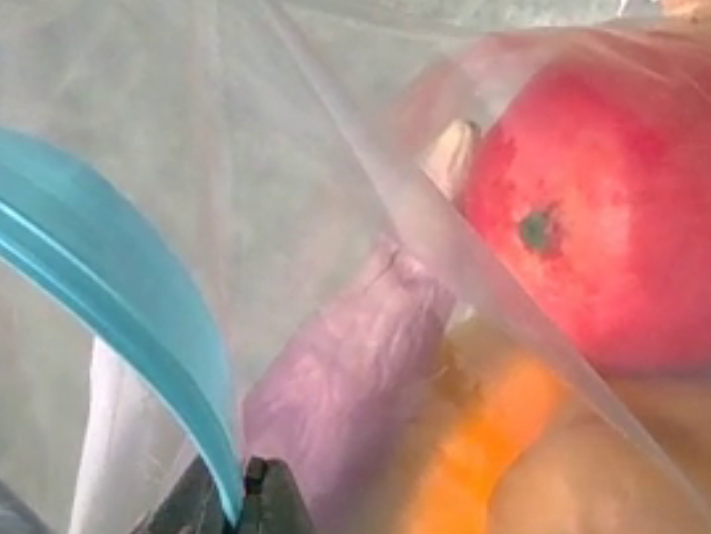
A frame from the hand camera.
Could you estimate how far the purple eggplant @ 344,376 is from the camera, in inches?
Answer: roughly 9.8 in
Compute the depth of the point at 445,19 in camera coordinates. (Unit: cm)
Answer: roughly 33.8 cm
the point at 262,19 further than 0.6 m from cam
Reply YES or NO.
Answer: NO
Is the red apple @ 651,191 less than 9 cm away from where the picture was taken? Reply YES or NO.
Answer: NO
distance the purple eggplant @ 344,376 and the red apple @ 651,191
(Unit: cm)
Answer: roughly 7.5 cm
